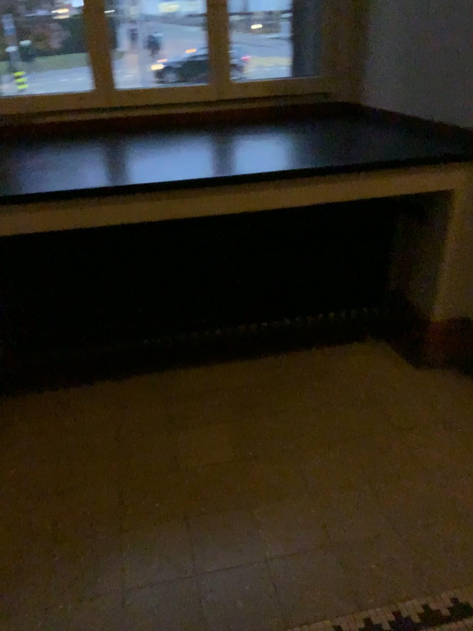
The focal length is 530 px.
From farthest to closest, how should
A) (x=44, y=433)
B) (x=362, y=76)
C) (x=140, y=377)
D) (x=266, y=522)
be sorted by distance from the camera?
1. (x=362, y=76)
2. (x=140, y=377)
3. (x=44, y=433)
4. (x=266, y=522)

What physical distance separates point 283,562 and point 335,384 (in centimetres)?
87

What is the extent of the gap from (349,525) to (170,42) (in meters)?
2.16

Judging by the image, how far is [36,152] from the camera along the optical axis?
242cm

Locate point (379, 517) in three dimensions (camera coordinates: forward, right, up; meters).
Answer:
(1.61, 0.44, -0.64)

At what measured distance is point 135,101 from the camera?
2477 mm

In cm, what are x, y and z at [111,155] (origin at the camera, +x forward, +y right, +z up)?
(233, -55, 68)

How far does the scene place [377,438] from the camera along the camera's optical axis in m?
1.90

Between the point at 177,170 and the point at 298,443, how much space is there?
3.71ft

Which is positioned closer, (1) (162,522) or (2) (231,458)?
(1) (162,522)

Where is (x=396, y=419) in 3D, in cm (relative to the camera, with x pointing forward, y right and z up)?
(200, 61, -42)

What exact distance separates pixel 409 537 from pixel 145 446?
3.06 feet

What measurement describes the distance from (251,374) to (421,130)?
1.25m

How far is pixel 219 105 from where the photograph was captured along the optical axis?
257 centimetres

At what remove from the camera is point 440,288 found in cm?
210

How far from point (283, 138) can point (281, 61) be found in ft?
2.55

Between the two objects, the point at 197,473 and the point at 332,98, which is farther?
the point at 332,98

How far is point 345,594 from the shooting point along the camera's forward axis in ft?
4.57

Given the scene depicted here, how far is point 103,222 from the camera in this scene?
5.68ft

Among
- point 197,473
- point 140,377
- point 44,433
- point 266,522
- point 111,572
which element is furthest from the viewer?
point 140,377

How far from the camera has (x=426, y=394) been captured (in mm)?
2121

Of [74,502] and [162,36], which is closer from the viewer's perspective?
[74,502]

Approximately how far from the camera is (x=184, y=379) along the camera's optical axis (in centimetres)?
227
